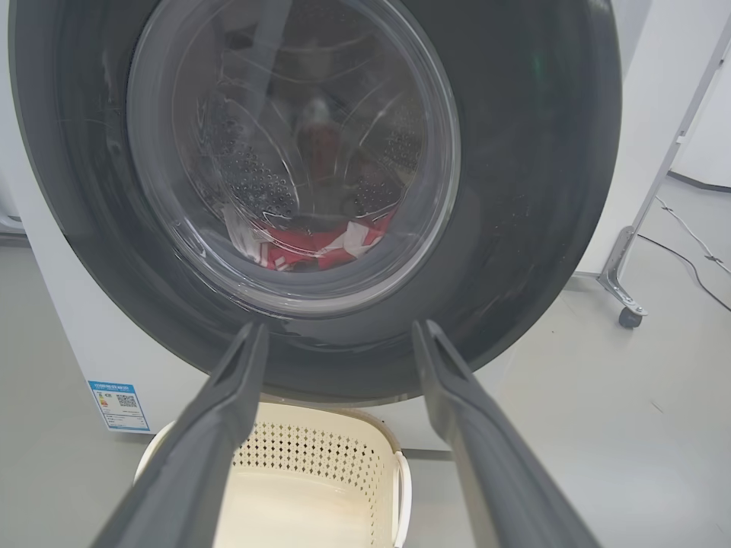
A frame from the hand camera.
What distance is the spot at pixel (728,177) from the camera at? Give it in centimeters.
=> 242.4 centimeters.
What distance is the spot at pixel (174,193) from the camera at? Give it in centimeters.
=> 35.8 centimeters.
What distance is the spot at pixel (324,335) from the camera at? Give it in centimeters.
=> 36.8 centimeters.
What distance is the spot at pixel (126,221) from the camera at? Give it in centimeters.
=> 33.0 centimeters.
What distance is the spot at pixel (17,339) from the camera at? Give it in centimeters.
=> 65.0 centimeters.
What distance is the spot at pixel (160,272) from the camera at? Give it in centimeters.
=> 35.3 centimeters.
